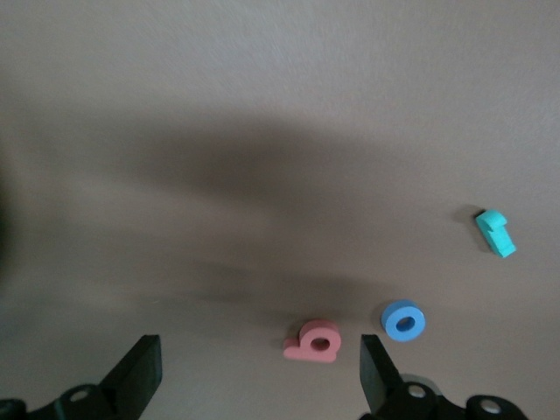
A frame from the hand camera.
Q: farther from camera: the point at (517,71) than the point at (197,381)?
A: No.
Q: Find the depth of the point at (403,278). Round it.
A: 20 centimetres.
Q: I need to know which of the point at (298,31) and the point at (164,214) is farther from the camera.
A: The point at (164,214).
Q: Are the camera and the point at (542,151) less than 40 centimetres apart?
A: Yes.
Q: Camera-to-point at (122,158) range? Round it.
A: 16 centimetres.
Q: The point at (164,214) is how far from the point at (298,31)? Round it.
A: 11 centimetres.
